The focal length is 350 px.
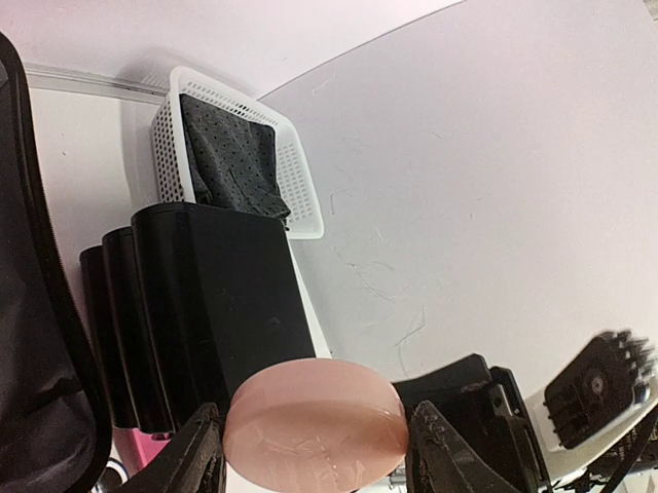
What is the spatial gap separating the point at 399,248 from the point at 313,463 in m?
0.654

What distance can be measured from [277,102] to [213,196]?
427mm

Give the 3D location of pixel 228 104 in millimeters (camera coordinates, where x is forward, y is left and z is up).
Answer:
(547, 154, 230)

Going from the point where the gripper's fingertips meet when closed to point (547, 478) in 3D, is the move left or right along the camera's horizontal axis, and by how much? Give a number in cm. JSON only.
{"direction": "right", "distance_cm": 12.0}

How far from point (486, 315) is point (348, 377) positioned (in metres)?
0.674

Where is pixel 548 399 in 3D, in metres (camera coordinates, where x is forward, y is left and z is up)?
(0.138, -0.114, -0.079)

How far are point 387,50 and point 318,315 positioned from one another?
0.612m

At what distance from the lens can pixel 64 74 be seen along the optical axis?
36.7 cm

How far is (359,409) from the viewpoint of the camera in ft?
0.261

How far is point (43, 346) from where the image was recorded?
0.716 ft

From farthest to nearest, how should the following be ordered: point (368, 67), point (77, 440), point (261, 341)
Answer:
point (368, 67) > point (261, 341) > point (77, 440)

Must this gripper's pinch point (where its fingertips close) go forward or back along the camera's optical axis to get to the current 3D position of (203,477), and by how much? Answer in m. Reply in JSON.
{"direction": "back", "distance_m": 0.035}

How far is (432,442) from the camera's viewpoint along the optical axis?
7.0 centimetres

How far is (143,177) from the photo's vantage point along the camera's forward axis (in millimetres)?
460

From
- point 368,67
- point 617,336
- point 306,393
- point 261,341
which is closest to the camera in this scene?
point 306,393

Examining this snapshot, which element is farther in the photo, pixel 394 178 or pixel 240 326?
pixel 394 178

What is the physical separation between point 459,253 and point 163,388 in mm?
590

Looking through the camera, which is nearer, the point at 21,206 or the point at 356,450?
the point at 356,450

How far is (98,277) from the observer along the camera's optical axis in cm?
30.0

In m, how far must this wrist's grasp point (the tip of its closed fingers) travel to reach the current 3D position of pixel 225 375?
0.184

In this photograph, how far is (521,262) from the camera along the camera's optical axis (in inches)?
24.29

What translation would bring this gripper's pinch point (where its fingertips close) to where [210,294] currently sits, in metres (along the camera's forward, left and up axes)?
(0.177, 0.087, 0.010)

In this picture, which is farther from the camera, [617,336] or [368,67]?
[368,67]

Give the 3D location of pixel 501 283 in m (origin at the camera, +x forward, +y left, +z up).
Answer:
(0.639, -0.362, -0.086)

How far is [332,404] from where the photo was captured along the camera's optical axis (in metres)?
0.079

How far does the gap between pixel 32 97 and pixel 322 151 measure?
57.1 cm

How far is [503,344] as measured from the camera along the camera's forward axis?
0.652 meters
